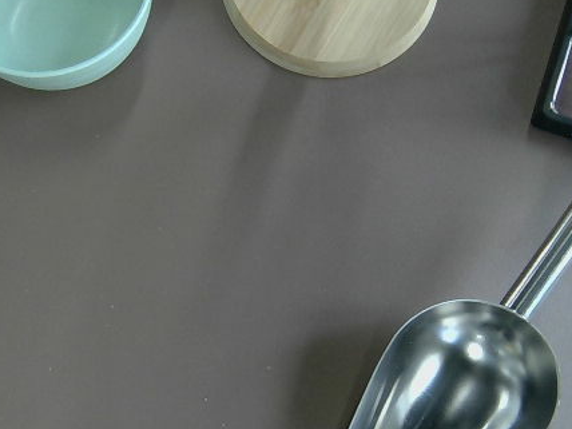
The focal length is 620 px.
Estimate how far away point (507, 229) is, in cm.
40.2
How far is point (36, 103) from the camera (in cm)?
41.6
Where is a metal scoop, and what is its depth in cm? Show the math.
Pixel: (460, 397)
Opposite edges: (424, 311), (557, 391)
Size in the image = sqrt((557 - 424)**2 + (391 - 311)**2) = 155 px
True size ~ 8.4 cm
Distance = focal length * true size / size in the image = 620 * 8.4 / 155 = 33.6 cm
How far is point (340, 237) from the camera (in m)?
0.401
